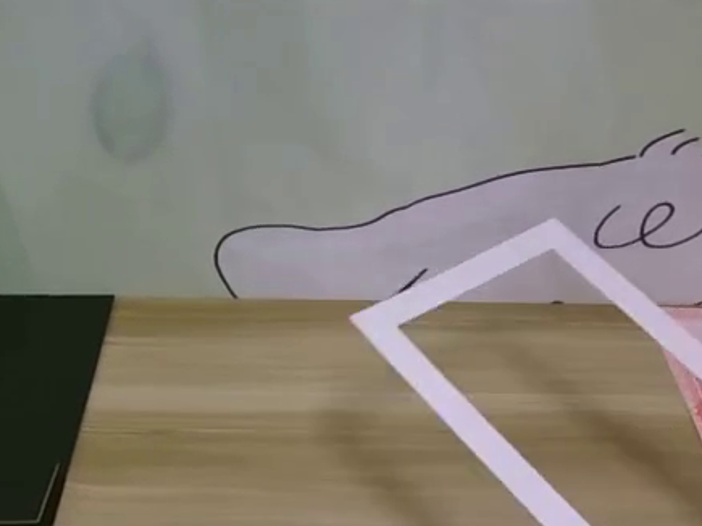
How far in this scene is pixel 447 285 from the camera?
608 millimetres

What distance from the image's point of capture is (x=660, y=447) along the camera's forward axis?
67.9 cm

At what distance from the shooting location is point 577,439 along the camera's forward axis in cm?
68.2

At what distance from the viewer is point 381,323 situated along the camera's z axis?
0.58m

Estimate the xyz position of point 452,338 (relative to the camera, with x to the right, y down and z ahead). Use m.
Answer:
(0.099, 0.085, 0.784)

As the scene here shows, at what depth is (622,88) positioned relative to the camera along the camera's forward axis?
0.66 metres

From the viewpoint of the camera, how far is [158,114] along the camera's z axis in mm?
647

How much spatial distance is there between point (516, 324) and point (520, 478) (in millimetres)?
313

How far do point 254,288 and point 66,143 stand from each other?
23.2cm

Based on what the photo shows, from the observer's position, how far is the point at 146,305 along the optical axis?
2.483 feet

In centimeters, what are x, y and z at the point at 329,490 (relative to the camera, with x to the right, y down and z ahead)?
(-1.7, 19.7, 59.6)

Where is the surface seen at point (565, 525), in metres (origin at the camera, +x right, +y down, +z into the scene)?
(0.131, 0.180, 0.480)

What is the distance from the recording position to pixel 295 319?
76.5 centimetres

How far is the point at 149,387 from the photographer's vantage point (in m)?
0.68
